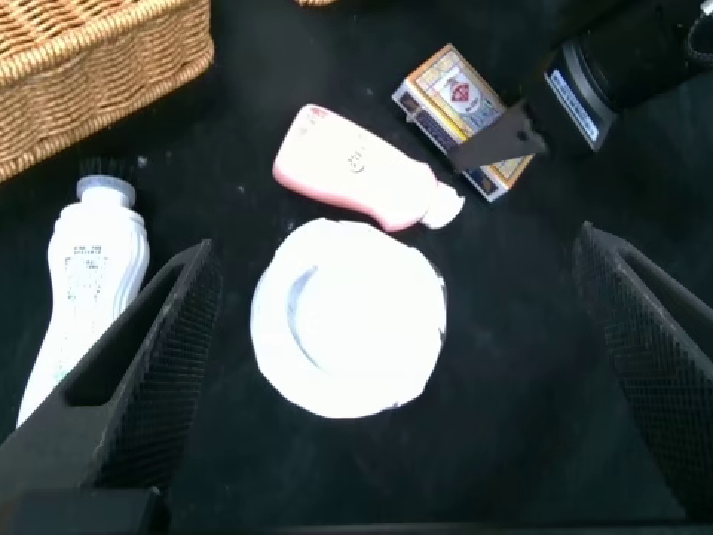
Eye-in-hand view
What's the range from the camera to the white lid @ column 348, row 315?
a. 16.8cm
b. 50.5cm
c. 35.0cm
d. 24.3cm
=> d
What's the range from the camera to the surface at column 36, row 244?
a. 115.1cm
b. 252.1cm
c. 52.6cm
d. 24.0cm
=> d
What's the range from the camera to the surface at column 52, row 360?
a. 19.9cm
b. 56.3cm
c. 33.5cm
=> a
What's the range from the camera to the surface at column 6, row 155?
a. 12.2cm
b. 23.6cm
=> b
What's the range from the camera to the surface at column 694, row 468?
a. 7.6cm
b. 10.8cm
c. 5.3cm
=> a
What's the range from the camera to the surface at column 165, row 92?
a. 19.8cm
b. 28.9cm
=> b
